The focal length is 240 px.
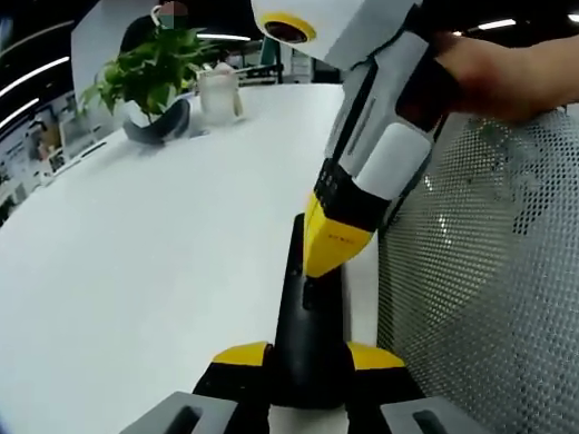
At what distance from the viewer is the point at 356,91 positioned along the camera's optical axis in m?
0.107

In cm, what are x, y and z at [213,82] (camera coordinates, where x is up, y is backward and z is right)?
(30.5, -45.7, -18.0)

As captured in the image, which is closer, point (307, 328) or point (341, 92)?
point (307, 328)

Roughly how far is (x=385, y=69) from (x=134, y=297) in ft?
0.729

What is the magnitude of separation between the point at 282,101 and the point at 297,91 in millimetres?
248

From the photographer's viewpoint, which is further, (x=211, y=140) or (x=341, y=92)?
(x=341, y=92)

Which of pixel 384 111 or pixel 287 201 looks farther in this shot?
pixel 287 201

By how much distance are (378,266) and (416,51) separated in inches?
5.64

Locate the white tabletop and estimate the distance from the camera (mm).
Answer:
(144, 263), 186 mm

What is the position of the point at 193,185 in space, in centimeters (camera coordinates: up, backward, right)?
(4.2, -29.4, -12.9)

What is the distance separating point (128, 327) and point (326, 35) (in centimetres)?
22.1

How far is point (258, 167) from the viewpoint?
31.5 cm

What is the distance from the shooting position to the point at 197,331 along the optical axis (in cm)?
13.5

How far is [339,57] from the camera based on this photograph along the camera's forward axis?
101 mm

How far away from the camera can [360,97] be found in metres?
0.104

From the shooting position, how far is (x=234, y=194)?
0.871 ft

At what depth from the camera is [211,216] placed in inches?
9.23

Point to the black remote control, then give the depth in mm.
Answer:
[310, 331], 106 mm

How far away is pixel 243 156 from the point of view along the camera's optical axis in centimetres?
35.2
